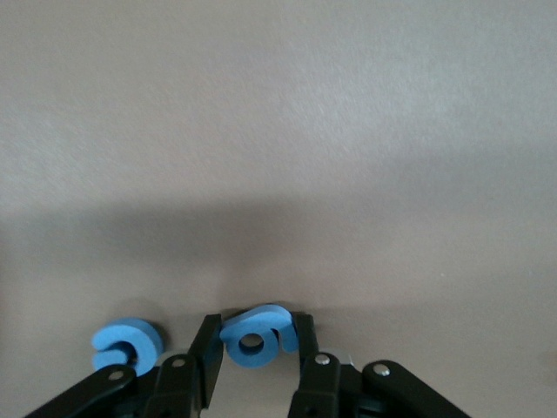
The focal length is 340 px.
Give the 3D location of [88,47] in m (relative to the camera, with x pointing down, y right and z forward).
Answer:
(-0.071, -0.084, 0.145)

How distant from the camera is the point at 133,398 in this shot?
0.344 feet

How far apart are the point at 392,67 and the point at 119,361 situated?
0.599 feet

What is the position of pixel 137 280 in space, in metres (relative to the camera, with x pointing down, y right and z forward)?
(0.033, -0.067, 0.158)

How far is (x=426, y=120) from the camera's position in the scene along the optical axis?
0.482 ft

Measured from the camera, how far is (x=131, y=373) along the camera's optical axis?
109mm

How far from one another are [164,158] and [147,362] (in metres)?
0.095

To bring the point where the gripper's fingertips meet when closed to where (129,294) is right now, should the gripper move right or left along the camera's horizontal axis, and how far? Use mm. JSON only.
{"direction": "left", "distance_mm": 61}

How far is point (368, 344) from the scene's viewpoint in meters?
0.160

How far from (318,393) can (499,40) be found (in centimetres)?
15.7

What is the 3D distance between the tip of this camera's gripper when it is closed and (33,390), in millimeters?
116

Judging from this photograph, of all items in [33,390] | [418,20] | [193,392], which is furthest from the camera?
[33,390]

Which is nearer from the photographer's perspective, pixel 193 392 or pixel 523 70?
pixel 193 392

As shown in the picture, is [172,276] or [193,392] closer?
[193,392]

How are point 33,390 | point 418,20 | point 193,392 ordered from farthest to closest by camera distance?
point 33,390 > point 418,20 > point 193,392

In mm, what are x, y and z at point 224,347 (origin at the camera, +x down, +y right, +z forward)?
(66, -27, 161)

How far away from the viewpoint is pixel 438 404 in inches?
3.61

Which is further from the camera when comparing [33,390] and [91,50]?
[33,390]

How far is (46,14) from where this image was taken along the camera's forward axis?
0.472ft

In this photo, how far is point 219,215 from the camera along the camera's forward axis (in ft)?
0.504

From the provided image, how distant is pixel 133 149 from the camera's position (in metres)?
0.151

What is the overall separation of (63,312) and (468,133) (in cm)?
20.6

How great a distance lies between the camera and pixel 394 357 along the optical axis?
16.0cm

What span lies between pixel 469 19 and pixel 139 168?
15.7 centimetres

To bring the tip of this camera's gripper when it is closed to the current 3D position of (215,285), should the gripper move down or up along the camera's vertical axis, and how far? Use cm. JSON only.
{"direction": "up", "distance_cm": 2.5}

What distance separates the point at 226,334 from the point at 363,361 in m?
0.067

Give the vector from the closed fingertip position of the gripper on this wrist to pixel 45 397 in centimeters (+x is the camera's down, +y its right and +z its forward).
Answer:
(3.3, -10.6, 0.3)
